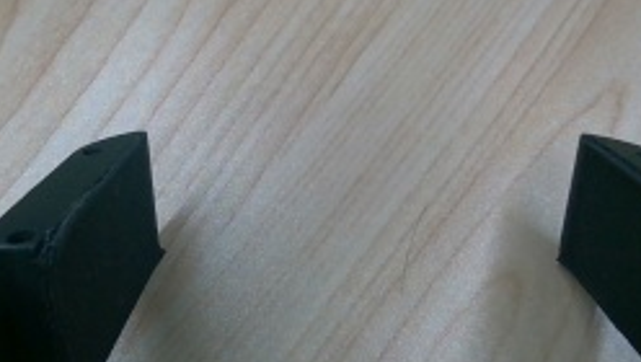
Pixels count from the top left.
**Let me know the depth of point x=435, y=192. Report lengths in inches. Leave out the unit.**
4.3

**Find the depth of point x=598, y=32. Report lengths in inches. Leave out the unit.**
5.0

**Estimate how far from the lens point x=339, y=316 is. Report lengths in inches. Leave out the unit.**
3.9

**Where along the depth axis is point x=117, y=179, counting from the camera (inches)? Leave out the unit.**
3.0

**At what distance from the camera does point x=6, y=164 appear (inches)? Leave out the unit.**
4.4

**From where this photo was taken, how far away is point x=458, y=1 (inches)? Leave out the unit.**
5.1

